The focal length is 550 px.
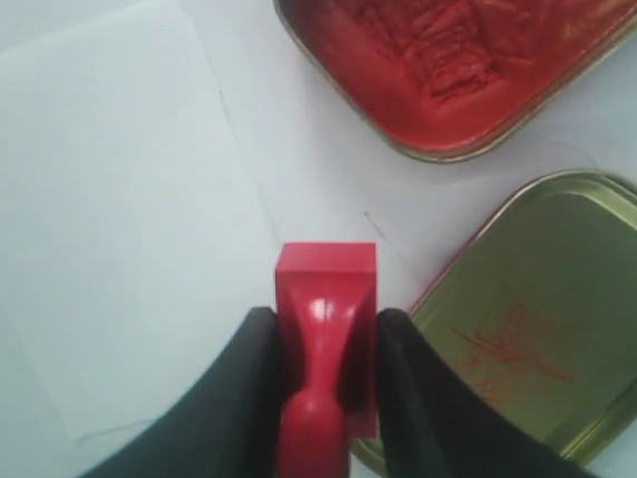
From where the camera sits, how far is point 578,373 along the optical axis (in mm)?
193

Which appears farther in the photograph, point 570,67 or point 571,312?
point 571,312

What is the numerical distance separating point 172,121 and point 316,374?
112mm

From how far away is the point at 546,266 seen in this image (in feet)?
0.595

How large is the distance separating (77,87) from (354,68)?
9.1 cm

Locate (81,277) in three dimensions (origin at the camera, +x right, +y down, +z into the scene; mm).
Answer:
(-86, 14, 202)

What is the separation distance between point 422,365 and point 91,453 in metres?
0.189

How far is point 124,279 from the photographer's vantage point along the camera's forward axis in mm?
201

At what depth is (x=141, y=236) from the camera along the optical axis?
0.638 ft

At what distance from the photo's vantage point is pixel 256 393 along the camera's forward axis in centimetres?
9.4

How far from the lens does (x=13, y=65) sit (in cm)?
17.9

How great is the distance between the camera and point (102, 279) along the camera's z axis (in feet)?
0.662

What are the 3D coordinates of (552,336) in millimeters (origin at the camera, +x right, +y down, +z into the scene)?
(80, 33, 190)

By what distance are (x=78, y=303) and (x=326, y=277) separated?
0.135 metres

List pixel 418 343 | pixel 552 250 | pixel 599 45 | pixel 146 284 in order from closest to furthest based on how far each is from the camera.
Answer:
pixel 418 343 < pixel 599 45 < pixel 552 250 < pixel 146 284

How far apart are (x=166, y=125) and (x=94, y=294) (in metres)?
0.070

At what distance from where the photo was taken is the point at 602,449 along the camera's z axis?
0.655 ft

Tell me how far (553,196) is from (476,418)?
0.115 metres

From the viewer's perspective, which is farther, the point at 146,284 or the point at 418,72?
the point at 146,284

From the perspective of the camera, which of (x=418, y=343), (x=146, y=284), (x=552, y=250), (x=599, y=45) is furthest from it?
(x=146, y=284)

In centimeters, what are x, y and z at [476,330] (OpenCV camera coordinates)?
(5.4, 3.2, 19.2)

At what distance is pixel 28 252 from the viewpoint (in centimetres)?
20.1

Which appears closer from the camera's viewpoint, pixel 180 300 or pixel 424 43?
pixel 424 43
